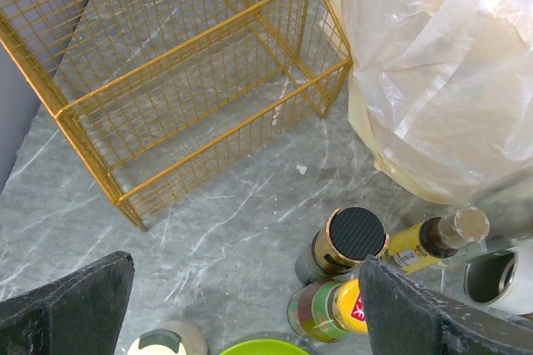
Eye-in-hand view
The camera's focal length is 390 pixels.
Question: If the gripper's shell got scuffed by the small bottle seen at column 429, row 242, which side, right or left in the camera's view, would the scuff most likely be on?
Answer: Right

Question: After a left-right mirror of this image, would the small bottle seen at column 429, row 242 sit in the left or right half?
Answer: Left

